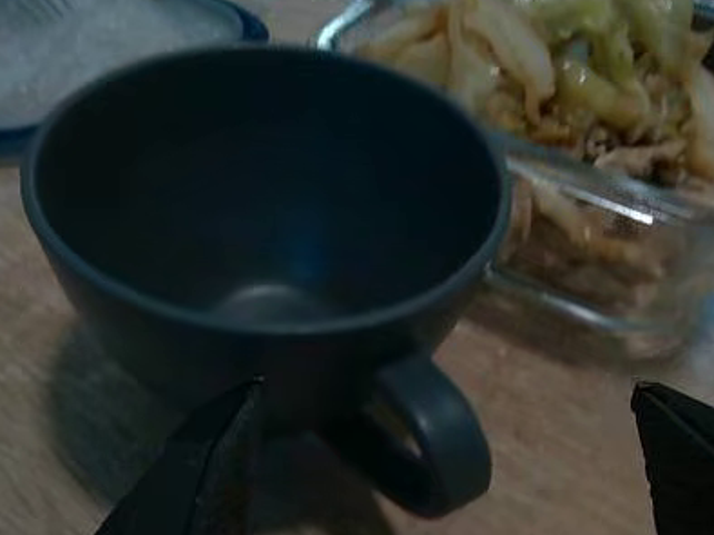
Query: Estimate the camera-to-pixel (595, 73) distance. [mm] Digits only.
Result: 242
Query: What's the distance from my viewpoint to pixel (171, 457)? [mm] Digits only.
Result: 82
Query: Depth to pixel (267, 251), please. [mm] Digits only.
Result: 207
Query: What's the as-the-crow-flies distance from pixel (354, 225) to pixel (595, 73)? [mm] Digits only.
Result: 104
